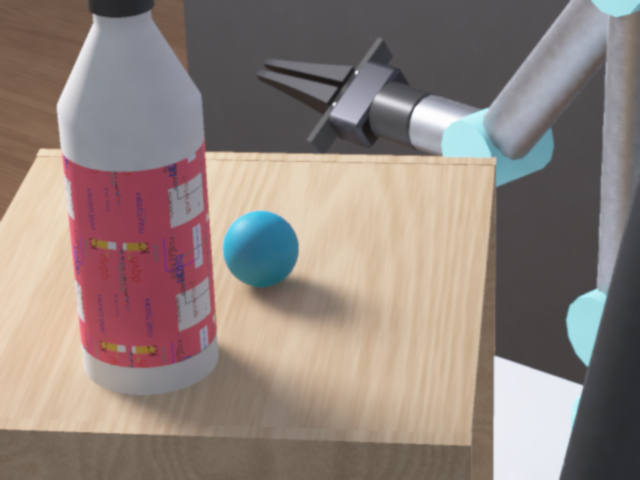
| the ball located at (260, 248) distance from viewpoint (millimetres) | 1024 |
| depth of the bottle located at (138, 207) (millimetres) | 912 |
| pixel (476, 429) depth (millimetres) | 1255 |
